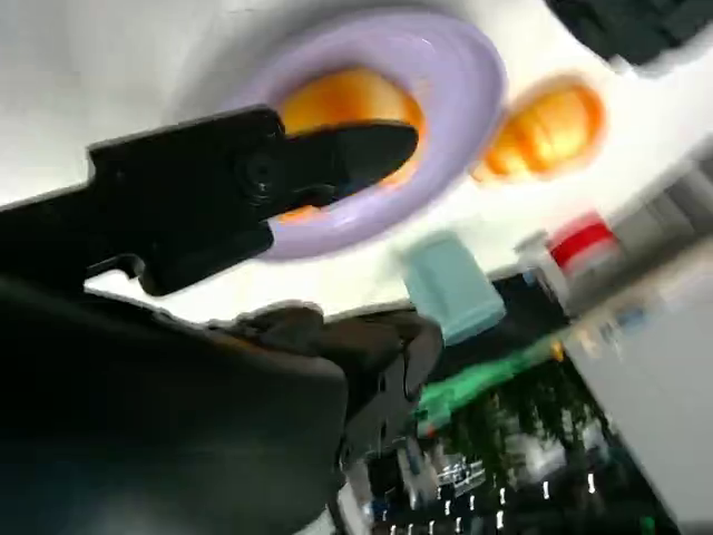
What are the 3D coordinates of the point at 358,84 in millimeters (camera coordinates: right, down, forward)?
(1, -97, 224)

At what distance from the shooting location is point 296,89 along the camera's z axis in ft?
0.73

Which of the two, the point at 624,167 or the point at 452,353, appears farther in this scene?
the point at 452,353

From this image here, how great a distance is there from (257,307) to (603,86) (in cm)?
36.2

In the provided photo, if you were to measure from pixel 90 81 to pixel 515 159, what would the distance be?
27.9 cm

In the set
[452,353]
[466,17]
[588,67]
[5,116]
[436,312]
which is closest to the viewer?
[5,116]

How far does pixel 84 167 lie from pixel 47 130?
26mm

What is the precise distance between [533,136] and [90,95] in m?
0.28

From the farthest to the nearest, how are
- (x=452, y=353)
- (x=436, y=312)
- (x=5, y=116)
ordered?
(x=452, y=353) > (x=436, y=312) > (x=5, y=116)

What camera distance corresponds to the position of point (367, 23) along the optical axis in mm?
188

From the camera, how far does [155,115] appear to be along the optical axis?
0.20m

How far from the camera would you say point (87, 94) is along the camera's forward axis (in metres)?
0.18

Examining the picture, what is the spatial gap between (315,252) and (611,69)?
0.867 ft

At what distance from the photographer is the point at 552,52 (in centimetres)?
28.3

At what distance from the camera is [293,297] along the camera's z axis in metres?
0.46

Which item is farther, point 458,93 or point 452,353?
point 452,353

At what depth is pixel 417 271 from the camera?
0.47m

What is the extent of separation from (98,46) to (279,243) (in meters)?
0.17

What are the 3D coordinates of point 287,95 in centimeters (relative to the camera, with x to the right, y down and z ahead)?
(-3.5, -9.0, 22.2)

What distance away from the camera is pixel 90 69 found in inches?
6.77

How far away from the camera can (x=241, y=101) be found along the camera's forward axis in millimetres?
197

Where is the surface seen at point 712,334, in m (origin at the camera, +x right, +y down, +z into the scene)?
(1.421, 0.253, 1.726)

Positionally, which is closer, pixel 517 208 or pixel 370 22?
pixel 370 22
